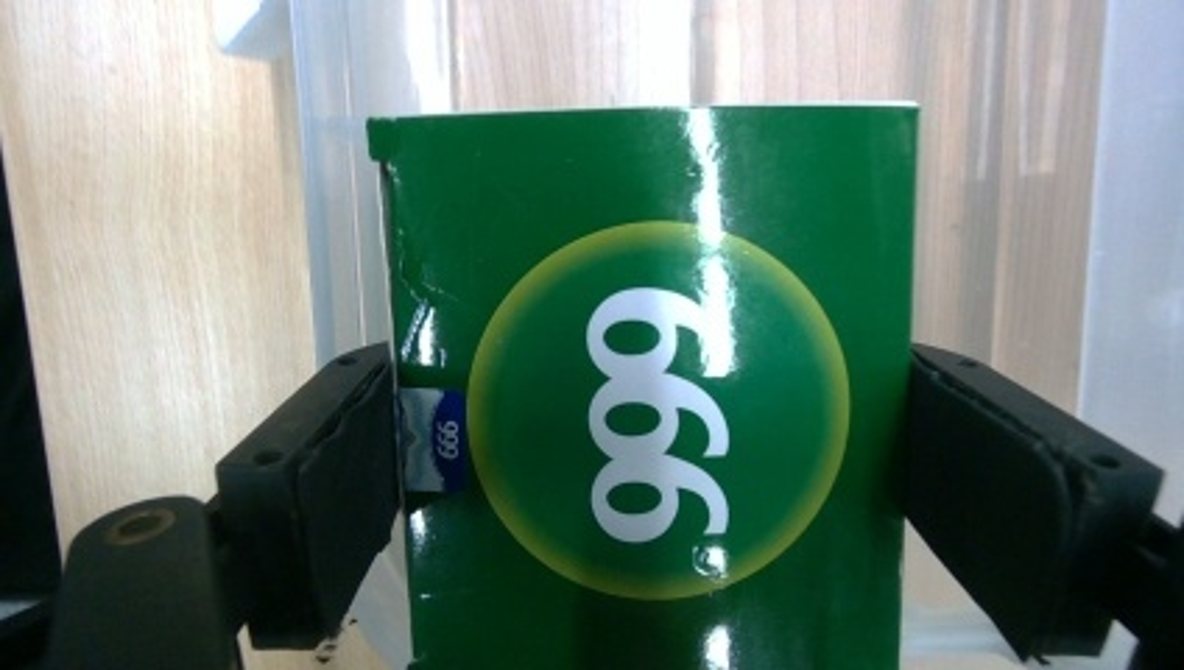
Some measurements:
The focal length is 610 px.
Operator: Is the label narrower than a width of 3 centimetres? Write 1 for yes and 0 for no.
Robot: 0
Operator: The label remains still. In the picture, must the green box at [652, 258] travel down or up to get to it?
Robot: down
